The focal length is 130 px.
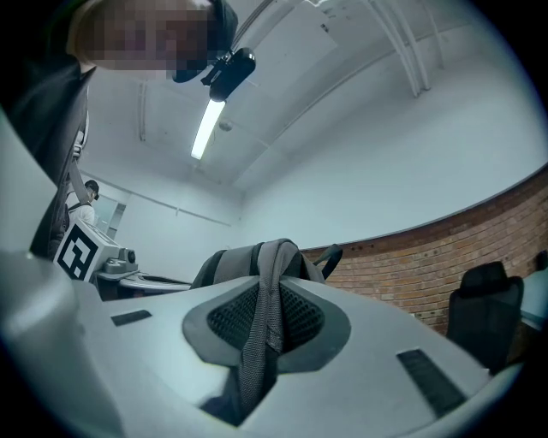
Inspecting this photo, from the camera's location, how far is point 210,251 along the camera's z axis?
2.626 m

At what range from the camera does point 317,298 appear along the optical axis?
0.071m

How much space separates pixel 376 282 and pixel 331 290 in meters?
1.314

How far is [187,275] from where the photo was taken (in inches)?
86.51

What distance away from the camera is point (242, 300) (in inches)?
3.16

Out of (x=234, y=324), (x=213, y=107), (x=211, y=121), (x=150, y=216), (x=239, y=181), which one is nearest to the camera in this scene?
(x=234, y=324)

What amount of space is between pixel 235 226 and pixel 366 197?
280.8cm

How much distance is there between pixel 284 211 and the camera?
1998 millimetres

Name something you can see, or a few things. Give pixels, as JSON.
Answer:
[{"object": "woven grey shoulder strap", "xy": [261, 333]}]

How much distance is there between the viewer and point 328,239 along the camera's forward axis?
128.6 centimetres

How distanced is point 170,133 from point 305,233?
3.313m

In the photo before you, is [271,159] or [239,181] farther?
[239,181]

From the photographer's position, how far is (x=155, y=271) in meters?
1.827

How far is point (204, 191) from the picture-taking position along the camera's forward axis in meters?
2.887

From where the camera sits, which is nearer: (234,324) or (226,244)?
(234,324)

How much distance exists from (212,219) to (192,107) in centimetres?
232.2

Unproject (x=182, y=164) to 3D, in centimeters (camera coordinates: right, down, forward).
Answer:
(-211.7, -123.1, 265.4)

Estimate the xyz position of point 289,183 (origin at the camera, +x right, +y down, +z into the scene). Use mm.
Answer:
(318, -533, 2092)
